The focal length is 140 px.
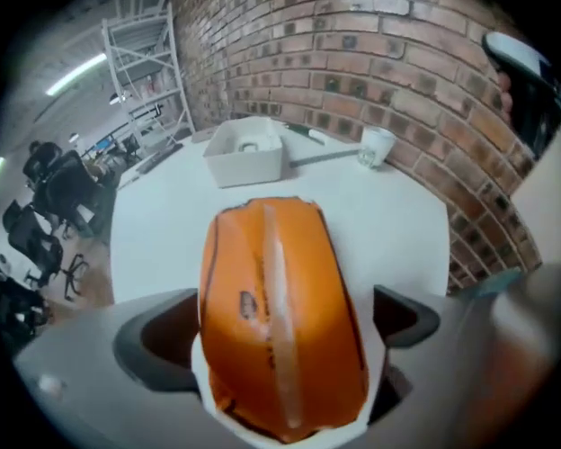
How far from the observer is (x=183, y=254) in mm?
151

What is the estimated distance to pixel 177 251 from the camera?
6.03 inches

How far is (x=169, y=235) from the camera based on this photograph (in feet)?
0.549

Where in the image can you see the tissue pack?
[280,303]

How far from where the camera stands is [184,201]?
0.681 feet

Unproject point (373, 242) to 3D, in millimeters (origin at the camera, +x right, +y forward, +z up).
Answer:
(125, 161, -24)

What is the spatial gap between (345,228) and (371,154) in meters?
0.197

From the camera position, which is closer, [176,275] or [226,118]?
[176,275]

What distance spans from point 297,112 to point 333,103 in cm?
14.3

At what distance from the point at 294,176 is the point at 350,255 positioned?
0.163 meters

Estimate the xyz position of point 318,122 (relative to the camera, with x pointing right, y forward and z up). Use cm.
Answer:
(12.5, 37.8, 33.6)

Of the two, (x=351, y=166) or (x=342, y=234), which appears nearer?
(x=342, y=234)

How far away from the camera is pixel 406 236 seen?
0.164 meters

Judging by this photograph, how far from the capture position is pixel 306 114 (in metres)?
0.387

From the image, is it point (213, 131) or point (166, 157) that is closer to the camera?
point (166, 157)

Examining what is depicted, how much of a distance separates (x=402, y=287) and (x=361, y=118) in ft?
1.334

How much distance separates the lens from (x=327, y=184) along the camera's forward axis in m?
0.227

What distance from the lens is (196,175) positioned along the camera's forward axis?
0.250 m
